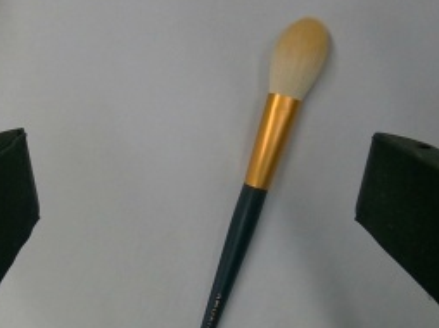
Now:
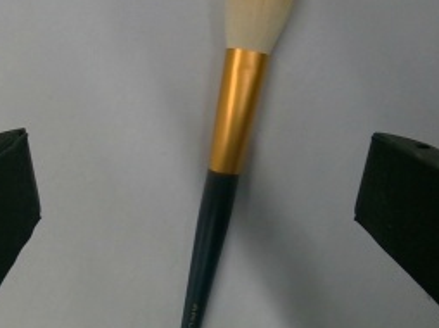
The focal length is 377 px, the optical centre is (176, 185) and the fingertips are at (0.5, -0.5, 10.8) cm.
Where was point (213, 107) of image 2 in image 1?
[253, 137]
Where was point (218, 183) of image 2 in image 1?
[250, 195]
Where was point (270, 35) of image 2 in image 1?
[303, 86]
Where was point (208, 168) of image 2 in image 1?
[243, 183]
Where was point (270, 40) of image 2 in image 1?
[303, 90]
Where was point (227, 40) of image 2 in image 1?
[269, 87]
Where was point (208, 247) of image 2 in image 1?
[235, 247]
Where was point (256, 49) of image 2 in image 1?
[292, 95]
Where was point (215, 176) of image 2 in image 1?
[248, 190]
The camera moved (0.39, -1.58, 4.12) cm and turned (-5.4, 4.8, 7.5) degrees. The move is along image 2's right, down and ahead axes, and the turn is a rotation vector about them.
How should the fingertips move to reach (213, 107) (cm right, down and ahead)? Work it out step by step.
Same point in image 1: (253, 137)
Lens distortion: small, but the parallax is too slight for a reliable depth
Depth ≈ 15.2 cm
Right of the camera = (x - centre x) · depth / focal length = (213 - 176) · 15.2 / 377 = 1.5 cm
Down from the camera = (y - centre y) · depth / focal length = (107 - 185) · 15.2 / 377 = -3.1 cm
Offset = (right, down, depth) - fingertips = (1.5, -3.1, 15.2) - (0.5, -0.5, 10.8) = (1.0, -2.6, 4.4) cm
Between the fingers? no
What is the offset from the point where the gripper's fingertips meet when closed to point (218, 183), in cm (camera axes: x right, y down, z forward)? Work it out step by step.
Same point in image 1: (250, 195)
Lens distortion: small
Corrected for the turn = (250, 195) rotated by (5.4, -4.8, -7.5) degrees = (216, 152)
Shift in y = 152 - 183 = -31 px
Pixels from centre = 152 - 185 = -33 px
Depth = (focal length · move down - pixels from centre · move ahead) / shift = (377 · (-1.58) - (-33) · 4.12) / (-31) = (-595.66 - (-135.96)) / (-31) = -459.7 / (-31) = 14.8 cm
Right of the camera = (x - centre x) · depth / focal length = (218 - 176) · 14.8 / 377 = 1.6 cm
Down from the camera = (y - centre y) · depth / focal length = (183 - 185) · 14.8 / 377 = -0.1 cm
Offset = (right, down, depth) - fingertips = (1.6, -0.1, 14.8) - (0.5, -0.5, 10.8) = (1.1, 0.4, 4.0) cm
Between the fingers? no
